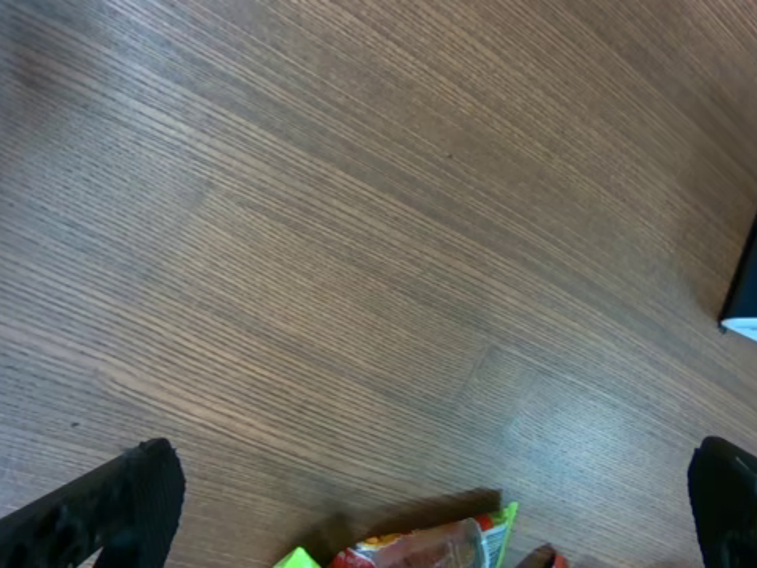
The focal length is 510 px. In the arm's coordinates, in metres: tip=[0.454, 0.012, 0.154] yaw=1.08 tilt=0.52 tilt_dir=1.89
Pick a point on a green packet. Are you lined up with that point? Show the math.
Green packet: pixel (466, 543)
Spot straight below the gripper: (310, 325)
Gap right in the picture ≈ 0.077 m
Gap up in the picture ≈ -0.118 m
Picture right, in the arm's axes = (cos(yaw), sin(yaw)) = (cos(1.08), sin(1.08)) = (0.471, 0.882)
Picture up, in the arm's axes = (-sin(yaw), cos(yaw)) = (-0.882, 0.471)
Move = gap right * picture right + gap up * picture up = 0.077 * (0.471, 0.882) + (-0.118) * (-0.882, 0.471) = (0.140, 0.012) m
Goal = tip + move = (0.454, 0.012) + (0.140, 0.012) = (0.594, 0.024) m
Distance to move = sqrt(0.140^2 + 0.012^2) = 0.141 m
Lined up (within 0.02 m)? 0.141 >= 0.02, so no
